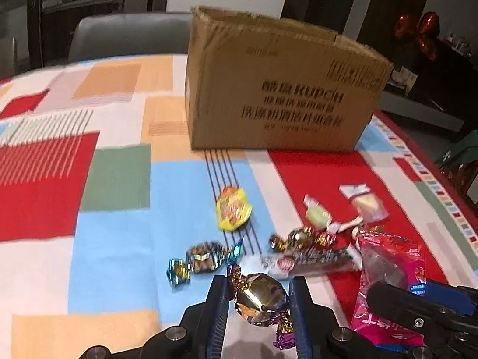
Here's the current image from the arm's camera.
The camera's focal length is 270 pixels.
Turn the image a quarter turn anticlockwise: which of the yellow packet at pixel (233, 208) or the blue-ended candy at pixel (202, 263) is then nearer the left-hand edge?

the yellow packet

Between the dark bar and the blue-ended candy at pixel (202, 263), which would max() with key set to pixel x return, the dark bar or the blue-ended candy at pixel (202, 263)?

the dark bar

Suppose the dark bar is pushed on its right side, camera view. Does it slide toward the blue-ended candy at pixel (202, 263)?

yes

To stretch a string straight from the camera to one object, which needs the longer string, the yellow packet at pixel (233, 208) or the gold candy at pixel (261, 300)?

the yellow packet

